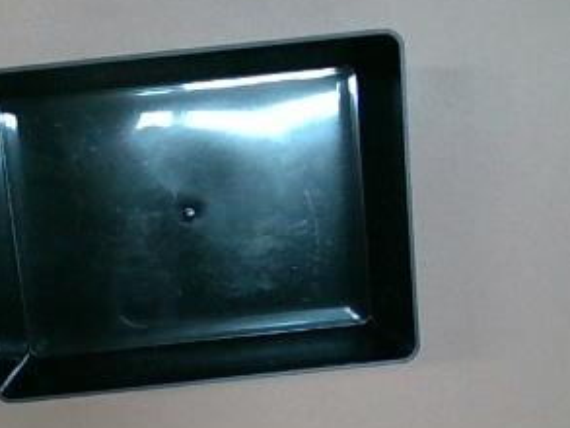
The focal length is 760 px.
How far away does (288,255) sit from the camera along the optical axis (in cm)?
65.8

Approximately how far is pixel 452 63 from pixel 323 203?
0.512ft

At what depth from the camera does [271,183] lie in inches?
25.69

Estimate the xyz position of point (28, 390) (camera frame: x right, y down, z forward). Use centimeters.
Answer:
(-20.0, 13.7, 55.8)

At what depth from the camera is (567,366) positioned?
2.276 feet

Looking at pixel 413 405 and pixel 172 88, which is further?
pixel 413 405

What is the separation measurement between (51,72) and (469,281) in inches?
15.38

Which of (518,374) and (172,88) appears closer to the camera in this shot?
(172,88)

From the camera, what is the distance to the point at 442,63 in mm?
666

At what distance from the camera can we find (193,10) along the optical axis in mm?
636

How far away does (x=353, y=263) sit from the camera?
2.182 feet

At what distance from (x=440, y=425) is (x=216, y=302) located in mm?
230

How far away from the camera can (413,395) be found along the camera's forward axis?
67.8cm

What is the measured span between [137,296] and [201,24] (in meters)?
0.234

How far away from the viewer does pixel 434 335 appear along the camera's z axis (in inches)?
26.67

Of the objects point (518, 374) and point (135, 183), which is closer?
point (135, 183)

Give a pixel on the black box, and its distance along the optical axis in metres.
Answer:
(179, 218), 0.643 metres

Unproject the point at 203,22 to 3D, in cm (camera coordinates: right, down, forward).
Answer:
(-6.9, -15.7, 63.8)
